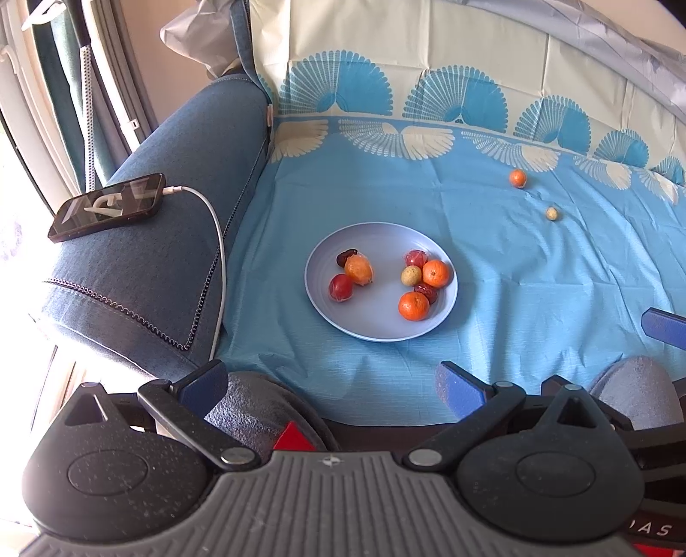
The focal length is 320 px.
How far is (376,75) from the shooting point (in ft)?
1.979

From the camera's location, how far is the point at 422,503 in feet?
0.151

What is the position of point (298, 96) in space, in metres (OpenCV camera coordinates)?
(-0.080, -0.432, 0.632)

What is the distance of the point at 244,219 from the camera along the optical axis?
0.515m

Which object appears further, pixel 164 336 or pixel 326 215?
pixel 326 215

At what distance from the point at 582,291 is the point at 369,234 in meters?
0.356

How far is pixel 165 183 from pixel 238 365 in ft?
0.749

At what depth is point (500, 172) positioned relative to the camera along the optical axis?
1.912 feet

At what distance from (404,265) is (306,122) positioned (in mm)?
456

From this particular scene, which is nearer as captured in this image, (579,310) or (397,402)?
(397,402)

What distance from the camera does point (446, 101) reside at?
632mm

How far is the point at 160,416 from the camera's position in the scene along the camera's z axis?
0.074m

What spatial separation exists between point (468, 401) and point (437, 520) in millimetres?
70

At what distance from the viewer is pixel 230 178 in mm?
465

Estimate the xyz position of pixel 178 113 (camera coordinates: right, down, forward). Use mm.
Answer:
(-295, -328, 490)

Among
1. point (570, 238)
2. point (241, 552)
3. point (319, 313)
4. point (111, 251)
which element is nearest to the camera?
point (241, 552)

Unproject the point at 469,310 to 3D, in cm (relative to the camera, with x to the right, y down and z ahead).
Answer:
(17.5, 3.1, 38.8)

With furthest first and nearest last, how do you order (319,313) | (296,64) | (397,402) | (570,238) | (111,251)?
(296,64) → (570,238) → (319,313) → (397,402) → (111,251)

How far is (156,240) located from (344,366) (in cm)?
24.9

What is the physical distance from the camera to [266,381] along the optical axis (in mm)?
290

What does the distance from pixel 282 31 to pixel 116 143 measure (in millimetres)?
570

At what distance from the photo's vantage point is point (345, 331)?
1.156 ft

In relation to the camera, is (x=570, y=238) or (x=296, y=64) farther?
(x=296, y=64)
